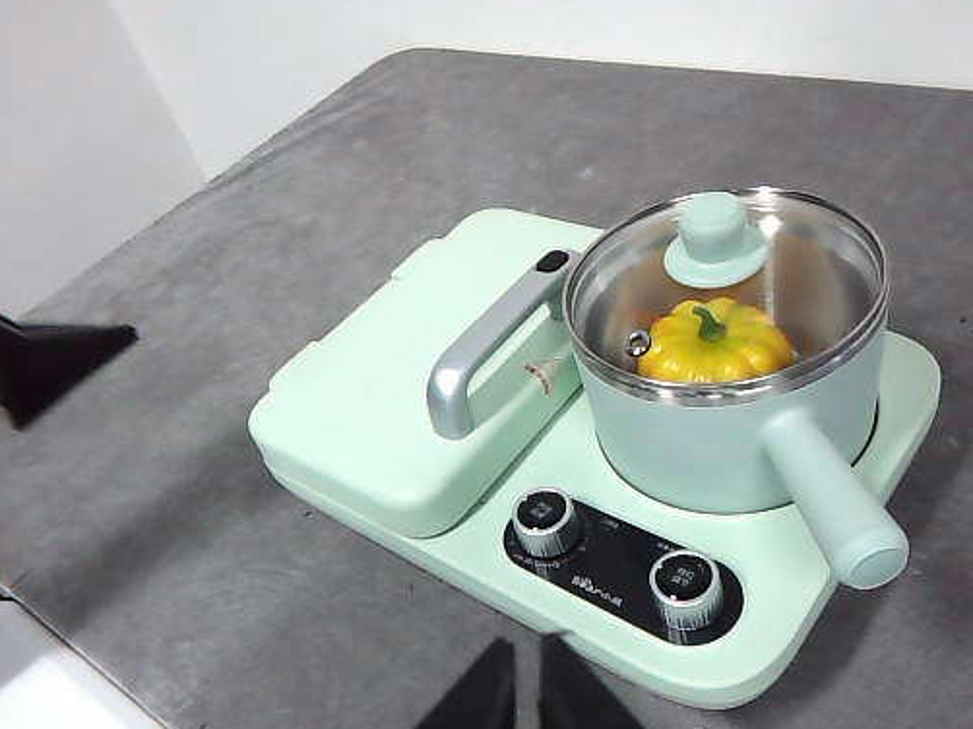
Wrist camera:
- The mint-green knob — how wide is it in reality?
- Approximately 4.2 centimeters
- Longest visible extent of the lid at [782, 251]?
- Approximately 15.4 centimeters
